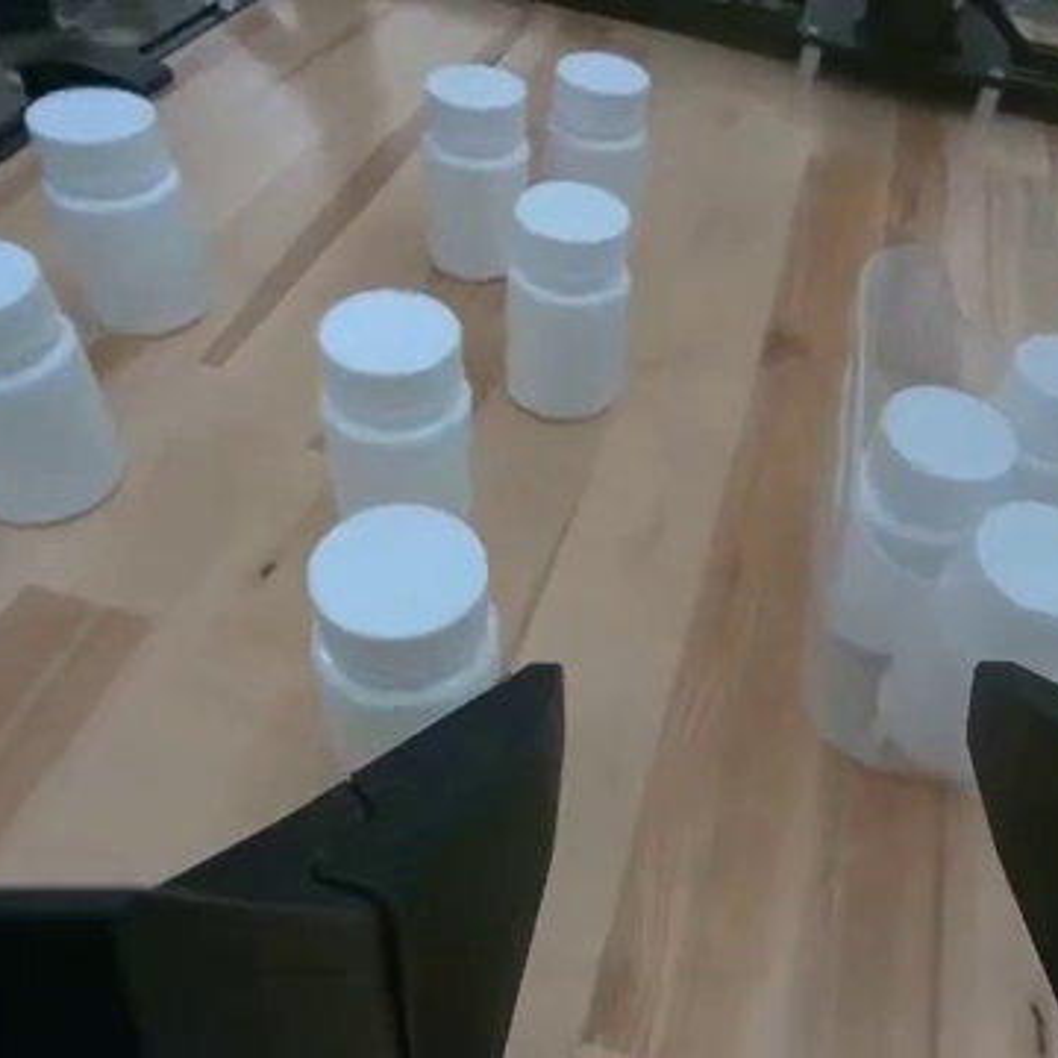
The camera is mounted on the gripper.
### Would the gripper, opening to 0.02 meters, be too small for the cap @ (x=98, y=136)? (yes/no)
yes

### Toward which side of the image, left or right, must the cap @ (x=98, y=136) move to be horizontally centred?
right

